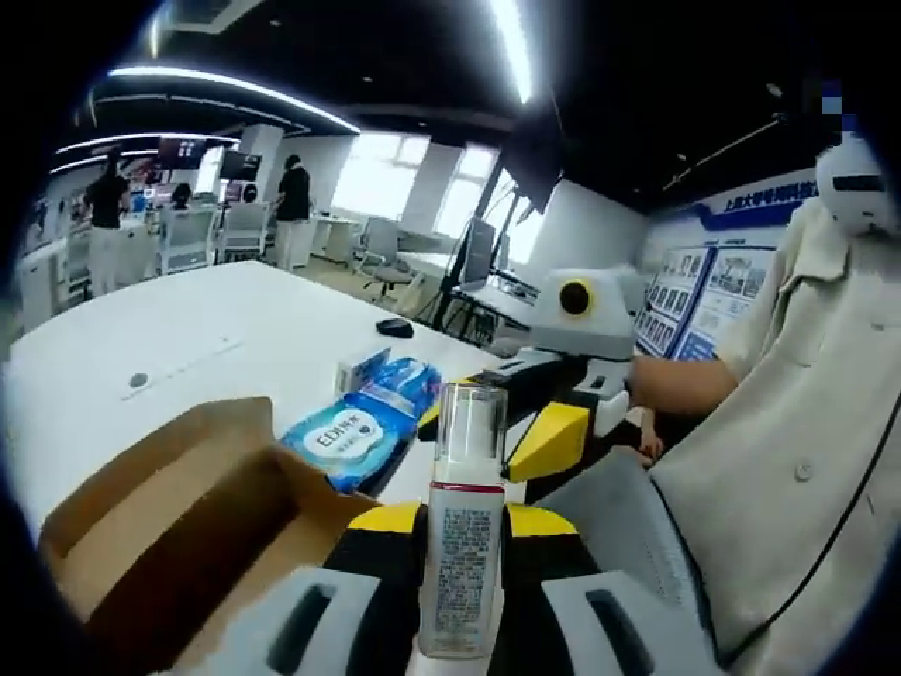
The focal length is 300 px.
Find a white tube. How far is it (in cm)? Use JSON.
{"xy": [462, 564], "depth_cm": 8.9}
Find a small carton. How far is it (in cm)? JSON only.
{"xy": [359, 369], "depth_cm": 43.7}
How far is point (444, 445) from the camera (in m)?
0.107
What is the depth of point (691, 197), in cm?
209.2
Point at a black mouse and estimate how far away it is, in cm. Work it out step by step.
Pixel: (396, 327)
Edges: (376, 328), (413, 328)
Apparent size = 413 - 376 = 37 px
Physical size: about 9.3 cm
Distance = focal length * physical size / apparent size = 300 * 9.3 / 37 = 75.4 cm
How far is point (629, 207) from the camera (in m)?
3.293
